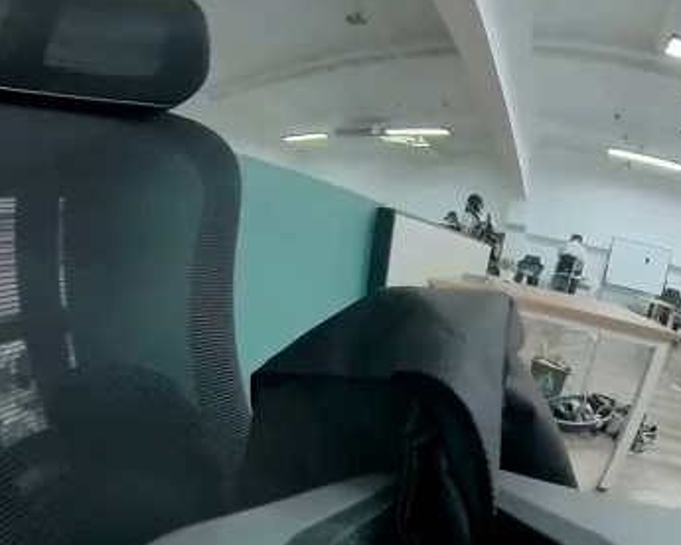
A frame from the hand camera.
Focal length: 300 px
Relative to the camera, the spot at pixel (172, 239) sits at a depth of 311 millimetres.
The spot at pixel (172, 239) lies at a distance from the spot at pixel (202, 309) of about 77 millimetres.
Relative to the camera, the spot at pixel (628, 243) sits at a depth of 3672 millimetres.
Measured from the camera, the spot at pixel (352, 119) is 5585 millimetres away.
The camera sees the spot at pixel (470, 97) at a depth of 3936 millimetres.
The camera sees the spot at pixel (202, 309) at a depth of 328 millimetres.
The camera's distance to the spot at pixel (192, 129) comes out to 340 millimetres.
